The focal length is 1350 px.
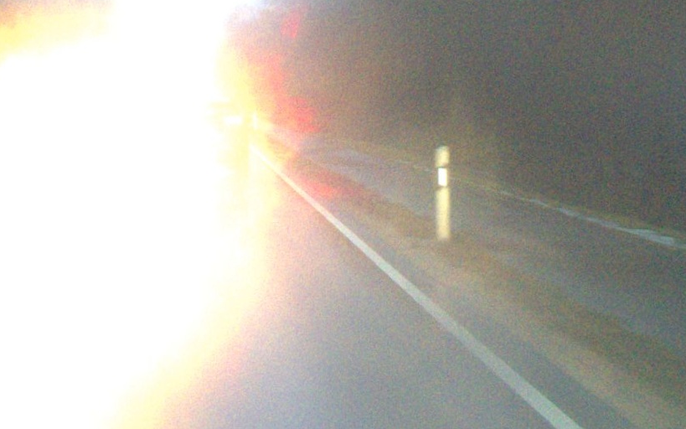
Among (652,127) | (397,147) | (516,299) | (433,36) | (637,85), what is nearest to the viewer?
(516,299)

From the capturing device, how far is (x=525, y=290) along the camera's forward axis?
11047 mm

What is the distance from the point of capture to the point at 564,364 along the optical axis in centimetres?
864

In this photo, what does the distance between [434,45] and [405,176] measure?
132ft

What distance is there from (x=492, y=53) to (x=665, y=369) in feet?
128

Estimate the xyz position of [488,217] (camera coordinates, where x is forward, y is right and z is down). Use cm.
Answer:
(1554, 164, 2)

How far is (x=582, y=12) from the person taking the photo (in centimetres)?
3620

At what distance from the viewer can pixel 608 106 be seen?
116 ft

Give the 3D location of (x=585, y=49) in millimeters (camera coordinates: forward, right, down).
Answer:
(34324, 6048, -3952)

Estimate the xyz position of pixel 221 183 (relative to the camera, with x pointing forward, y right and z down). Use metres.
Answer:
(25.09, -2.26, -0.56)

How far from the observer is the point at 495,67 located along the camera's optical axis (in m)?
46.9

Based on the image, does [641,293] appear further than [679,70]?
No

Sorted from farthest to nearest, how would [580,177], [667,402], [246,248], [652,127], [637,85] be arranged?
1. [580,177]
2. [637,85]
3. [652,127]
4. [246,248]
5. [667,402]

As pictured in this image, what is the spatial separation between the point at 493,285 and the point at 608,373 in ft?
11.4

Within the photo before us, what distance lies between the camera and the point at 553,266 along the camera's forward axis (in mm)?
11916

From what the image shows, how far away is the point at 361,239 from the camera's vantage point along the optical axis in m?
15.3

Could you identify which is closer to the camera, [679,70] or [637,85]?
[679,70]

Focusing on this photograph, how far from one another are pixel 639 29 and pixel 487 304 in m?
20.5

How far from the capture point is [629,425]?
7.07 metres

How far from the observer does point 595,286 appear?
1208cm

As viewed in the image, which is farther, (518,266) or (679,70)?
(679,70)

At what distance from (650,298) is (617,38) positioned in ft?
64.0

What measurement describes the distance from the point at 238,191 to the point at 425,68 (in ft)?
103
